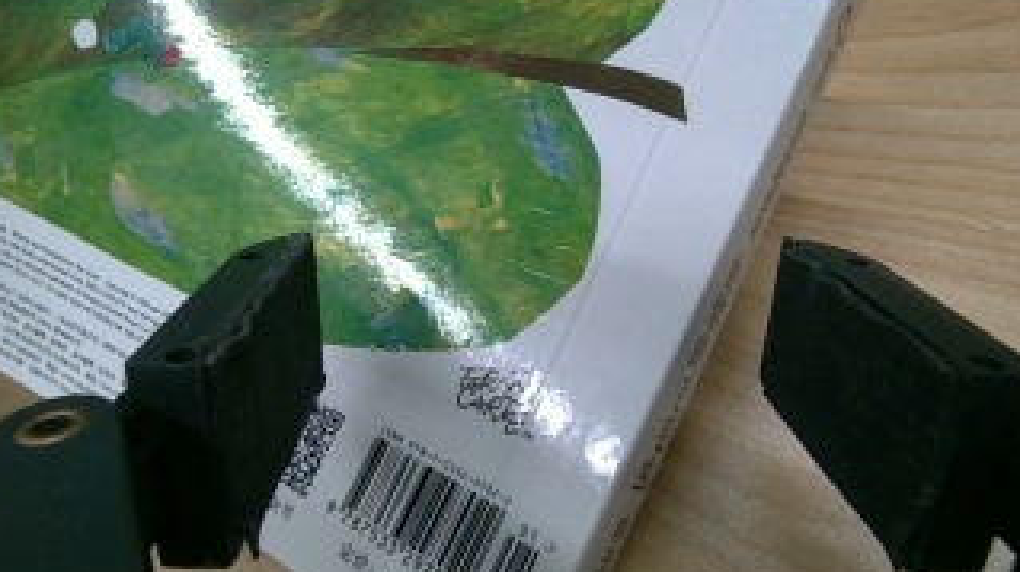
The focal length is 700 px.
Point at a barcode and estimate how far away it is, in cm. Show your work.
Location: (442, 522)
Opposite edges: (359, 473), (485, 549)
Size in the image = √((485 - 359)² + (549 - 473)²) = 147 px
True size ≈ 2.1 cm
Distance from the camera = focal length × true size / size in the image = 700 × 2.1 / 147 = 10.0 cm
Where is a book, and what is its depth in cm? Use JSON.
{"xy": [468, 75], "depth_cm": 11.6}
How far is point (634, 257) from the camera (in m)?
0.103
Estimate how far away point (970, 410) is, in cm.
6.0
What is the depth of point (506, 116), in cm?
11.3
